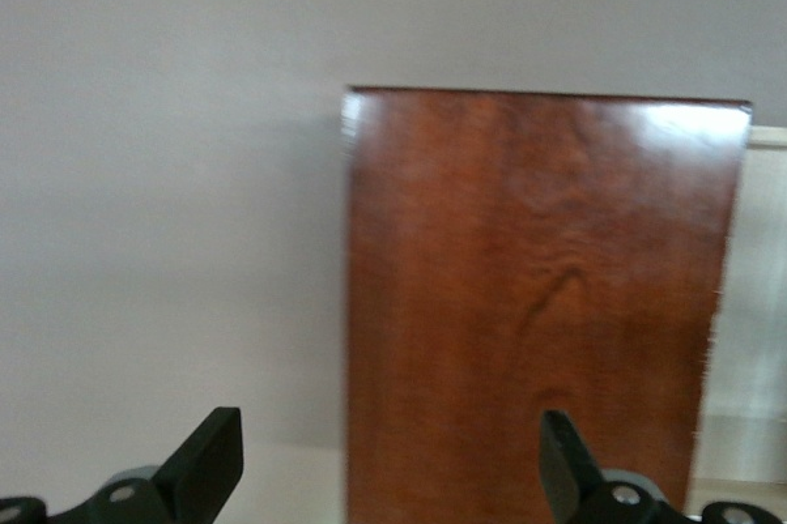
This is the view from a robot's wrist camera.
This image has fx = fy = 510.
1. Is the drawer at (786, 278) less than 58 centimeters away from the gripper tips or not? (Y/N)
Y
